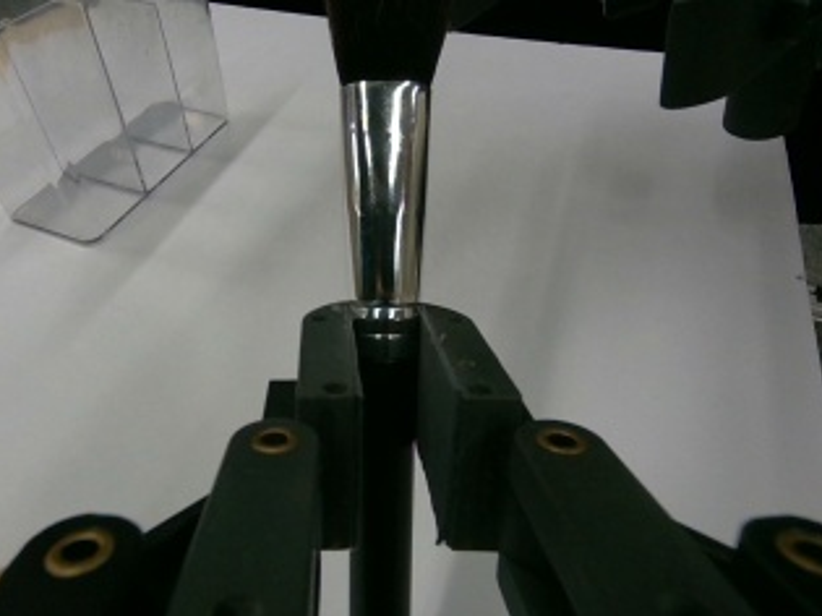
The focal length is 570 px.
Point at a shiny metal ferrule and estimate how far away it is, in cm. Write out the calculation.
Location: (384, 105)
Edges: (386, 82), (386, 317)
Apparent span = 317 - 82 = 235 px
Real span ~ 3.4 cm
Distance from the camera = focal length * real span / apparent span = 570 * 3.4 / 235 = 8.2 cm
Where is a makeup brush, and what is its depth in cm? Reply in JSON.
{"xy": [387, 32], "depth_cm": 8.1}
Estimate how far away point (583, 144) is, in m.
0.32
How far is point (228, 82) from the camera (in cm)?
37.8
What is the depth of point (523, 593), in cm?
6.1
